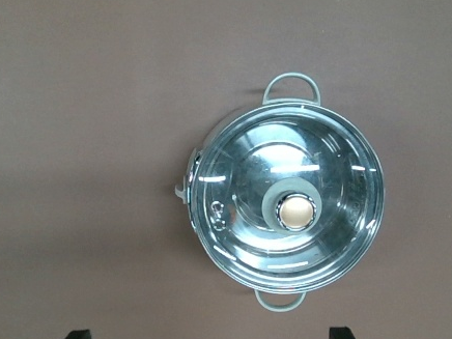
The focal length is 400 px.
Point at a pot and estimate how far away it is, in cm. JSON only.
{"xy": [282, 190], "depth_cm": 46.0}
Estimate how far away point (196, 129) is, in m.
0.603
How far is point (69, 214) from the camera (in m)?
0.619
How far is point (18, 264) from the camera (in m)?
0.631
